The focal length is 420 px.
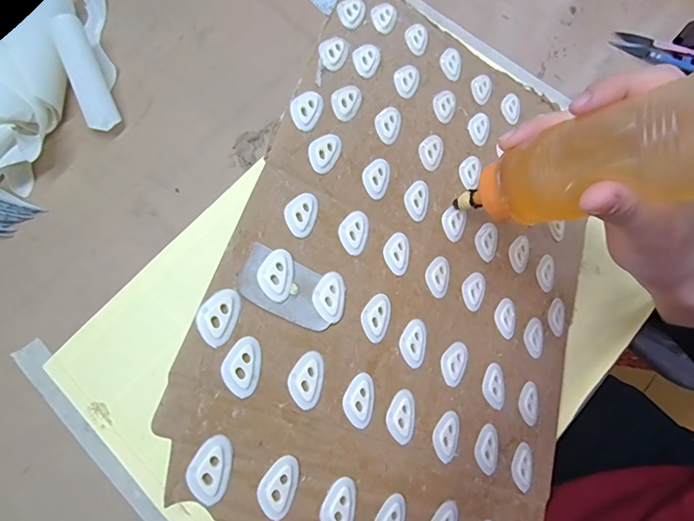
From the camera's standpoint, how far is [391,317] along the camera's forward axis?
236 millimetres

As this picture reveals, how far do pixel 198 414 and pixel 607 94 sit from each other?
229 mm

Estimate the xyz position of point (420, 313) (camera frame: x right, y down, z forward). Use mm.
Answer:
(43, 31, 245)

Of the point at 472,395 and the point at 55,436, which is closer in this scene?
the point at 472,395

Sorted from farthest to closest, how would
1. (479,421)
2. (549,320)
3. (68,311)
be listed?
(68,311)
(549,320)
(479,421)

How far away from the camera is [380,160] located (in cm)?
25.4

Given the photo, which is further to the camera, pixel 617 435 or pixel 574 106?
pixel 617 435

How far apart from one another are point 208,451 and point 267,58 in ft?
1.082

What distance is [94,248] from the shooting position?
0.352 m

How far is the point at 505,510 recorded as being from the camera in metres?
0.245

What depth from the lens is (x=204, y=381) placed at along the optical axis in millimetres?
189

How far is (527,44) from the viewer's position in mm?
374

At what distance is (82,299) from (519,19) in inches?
17.56

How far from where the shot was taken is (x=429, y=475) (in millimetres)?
226

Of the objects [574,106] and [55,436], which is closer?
[574,106]

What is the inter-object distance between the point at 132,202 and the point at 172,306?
0.096 meters

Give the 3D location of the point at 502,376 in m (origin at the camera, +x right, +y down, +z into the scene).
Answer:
(0.096, 0.072, 0.259)

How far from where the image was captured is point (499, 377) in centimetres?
25.8

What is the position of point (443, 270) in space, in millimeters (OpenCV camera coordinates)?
(60, 6, 259)

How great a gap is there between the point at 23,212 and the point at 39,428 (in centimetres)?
17.1

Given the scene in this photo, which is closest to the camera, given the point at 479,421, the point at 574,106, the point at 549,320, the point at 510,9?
the point at 574,106

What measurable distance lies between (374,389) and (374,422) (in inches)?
0.66

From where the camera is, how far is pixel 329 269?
22.7cm
